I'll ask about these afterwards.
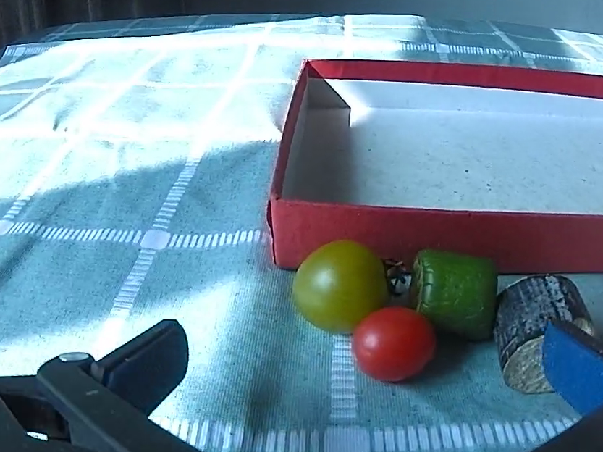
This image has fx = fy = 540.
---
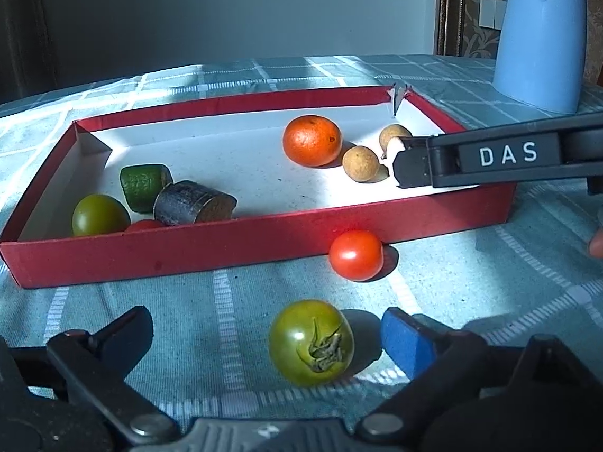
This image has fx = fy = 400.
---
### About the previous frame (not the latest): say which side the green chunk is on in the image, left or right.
Right

